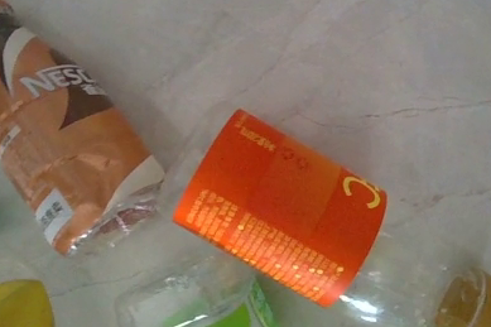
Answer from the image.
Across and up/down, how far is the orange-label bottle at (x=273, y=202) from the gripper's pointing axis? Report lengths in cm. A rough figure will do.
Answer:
1 centimeter left / 4 centimeters down.
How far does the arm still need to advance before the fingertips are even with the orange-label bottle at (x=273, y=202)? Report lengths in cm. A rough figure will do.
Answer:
9 centimeters.
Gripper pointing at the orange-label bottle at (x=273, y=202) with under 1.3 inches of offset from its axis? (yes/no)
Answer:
No.
